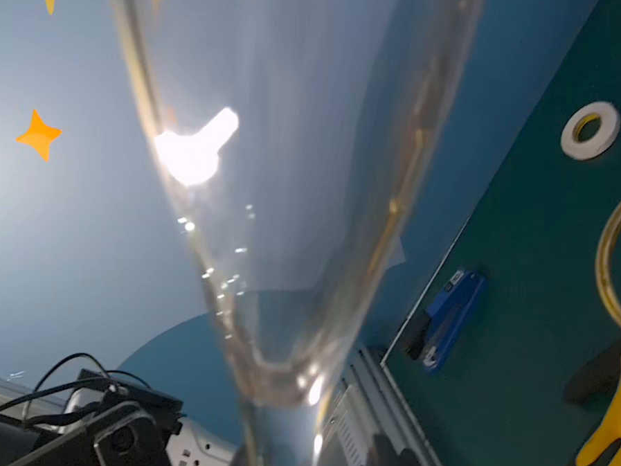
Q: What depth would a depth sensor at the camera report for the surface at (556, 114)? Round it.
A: 67 centimetres
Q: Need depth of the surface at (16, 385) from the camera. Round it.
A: 74 centimetres
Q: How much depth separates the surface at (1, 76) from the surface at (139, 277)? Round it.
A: 13 centimetres
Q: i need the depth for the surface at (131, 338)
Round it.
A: 76 centimetres
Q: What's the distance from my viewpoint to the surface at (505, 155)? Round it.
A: 77 centimetres
